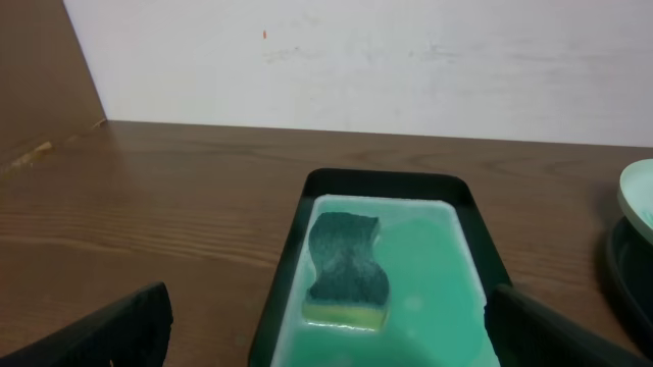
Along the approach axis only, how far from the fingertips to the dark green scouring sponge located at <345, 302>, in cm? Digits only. 14.0
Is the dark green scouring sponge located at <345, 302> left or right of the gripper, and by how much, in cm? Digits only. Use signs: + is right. +1.4
